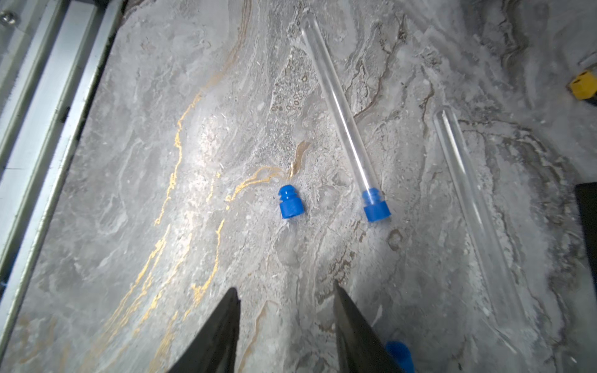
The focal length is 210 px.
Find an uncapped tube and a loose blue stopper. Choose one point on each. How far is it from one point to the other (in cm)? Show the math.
Uncapped tube: at (469, 181), depth: about 16.0 cm
Loose blue stopper: at (288, 202), depth: about 14.3 cm
Offset across the image: about 14.0 cm
Depth offset = 16.0 - 14.3 = 1.7 cm
Straight-line distance = sqrt(offset across the image^2 + depth offset^2) = sqrt(14.0^2 + 1.7^2) = 14.1 cm
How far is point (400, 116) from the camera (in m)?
0.166
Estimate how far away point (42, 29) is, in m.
0.166
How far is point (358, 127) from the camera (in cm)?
16.4
